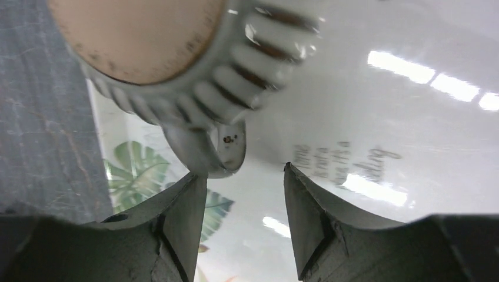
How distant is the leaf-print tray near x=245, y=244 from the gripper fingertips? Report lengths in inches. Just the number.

2.9

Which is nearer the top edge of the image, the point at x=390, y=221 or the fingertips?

the fingertips

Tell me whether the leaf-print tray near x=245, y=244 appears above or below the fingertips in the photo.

below

